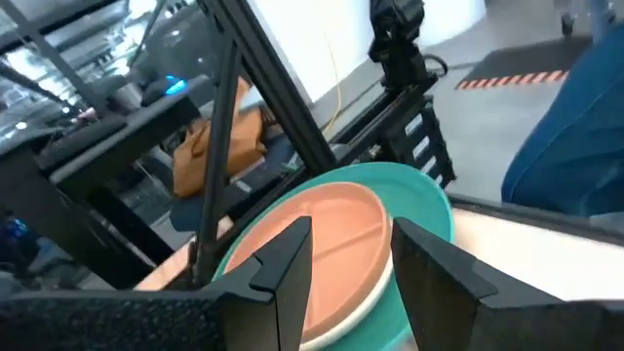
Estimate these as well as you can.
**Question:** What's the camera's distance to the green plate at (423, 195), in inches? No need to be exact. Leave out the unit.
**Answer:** 12

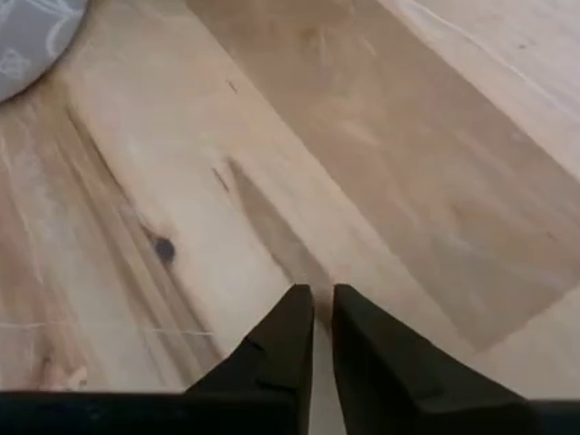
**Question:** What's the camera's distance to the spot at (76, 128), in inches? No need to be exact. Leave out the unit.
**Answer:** 6

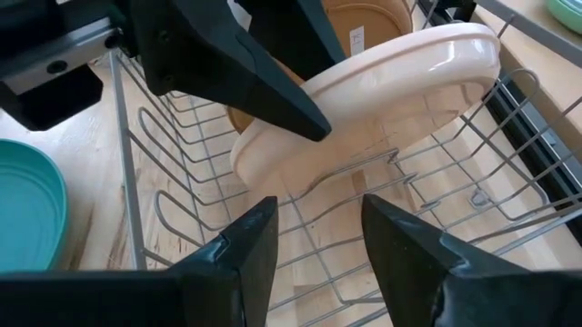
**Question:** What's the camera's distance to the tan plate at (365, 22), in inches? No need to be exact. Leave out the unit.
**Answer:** 9

